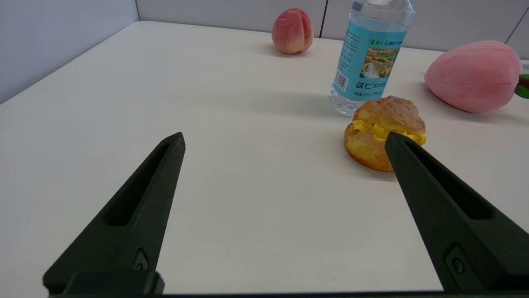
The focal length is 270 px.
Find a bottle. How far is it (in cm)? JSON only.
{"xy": [381, 18], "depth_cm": 27.5}
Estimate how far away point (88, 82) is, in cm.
35.7
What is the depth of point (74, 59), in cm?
41.5
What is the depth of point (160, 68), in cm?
41.0
